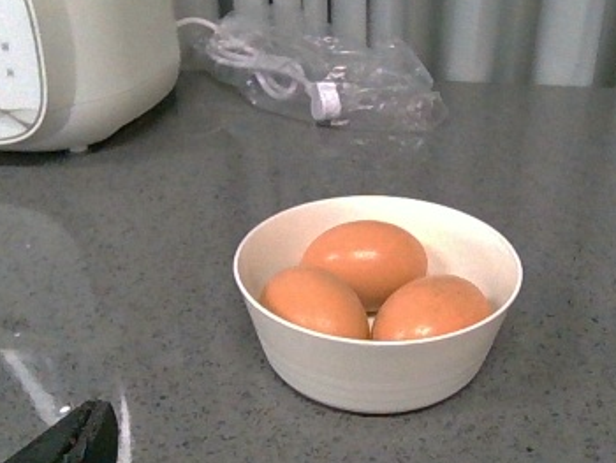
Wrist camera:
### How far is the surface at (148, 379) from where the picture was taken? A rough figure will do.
The camera is separated from the surface at (148, 379) by 294 millimetres.

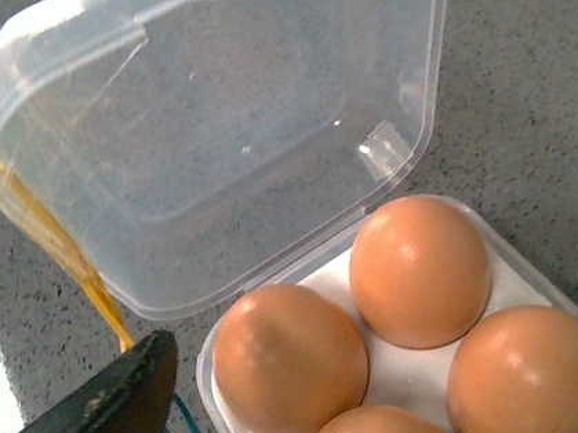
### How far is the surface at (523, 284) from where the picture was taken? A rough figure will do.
The camera is separated from the surface at (523, 284) by 159 millimetres.

